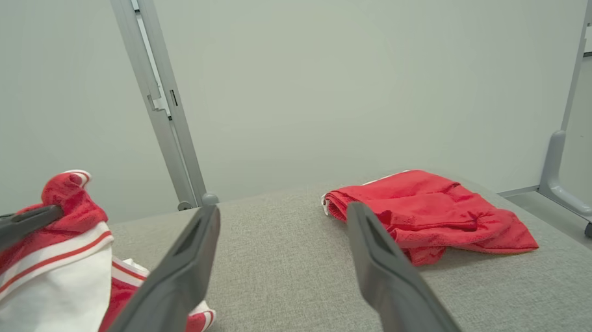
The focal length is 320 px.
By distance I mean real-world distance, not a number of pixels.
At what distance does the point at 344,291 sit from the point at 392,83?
575mm

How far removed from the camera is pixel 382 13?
0.691 meters

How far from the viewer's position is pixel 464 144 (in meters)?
0.832

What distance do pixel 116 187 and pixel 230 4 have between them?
0.460 metres

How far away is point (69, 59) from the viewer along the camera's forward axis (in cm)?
60.2

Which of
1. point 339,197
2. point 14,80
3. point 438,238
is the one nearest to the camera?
point 438,238

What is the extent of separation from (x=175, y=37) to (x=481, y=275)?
637 mm

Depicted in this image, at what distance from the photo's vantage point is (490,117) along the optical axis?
0.821 metres

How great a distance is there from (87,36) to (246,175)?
0.423 metres

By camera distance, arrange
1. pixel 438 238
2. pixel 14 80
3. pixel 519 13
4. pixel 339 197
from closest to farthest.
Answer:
pixel 438 238
pixel 339 197
pixel 14 80
pixel 519 13

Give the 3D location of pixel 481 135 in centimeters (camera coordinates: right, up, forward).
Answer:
(45.8, 7.3, 83.3)

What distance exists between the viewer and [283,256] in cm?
32.5

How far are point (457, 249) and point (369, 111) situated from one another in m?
0.476

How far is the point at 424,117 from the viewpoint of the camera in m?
0.783

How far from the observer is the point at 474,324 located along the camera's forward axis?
24.4 cm

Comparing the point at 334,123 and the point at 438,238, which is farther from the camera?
the point at 334,123

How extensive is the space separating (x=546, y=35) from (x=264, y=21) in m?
0.643

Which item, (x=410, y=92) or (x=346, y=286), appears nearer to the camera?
(x=346, y=286)

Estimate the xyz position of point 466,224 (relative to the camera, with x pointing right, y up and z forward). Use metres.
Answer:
(0.158, -0.055, 0.305)

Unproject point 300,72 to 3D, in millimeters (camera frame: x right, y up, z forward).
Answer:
(8, 196, 696)

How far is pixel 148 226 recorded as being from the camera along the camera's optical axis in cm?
41.3

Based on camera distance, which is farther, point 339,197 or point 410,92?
point 410,92

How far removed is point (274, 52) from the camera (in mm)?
674
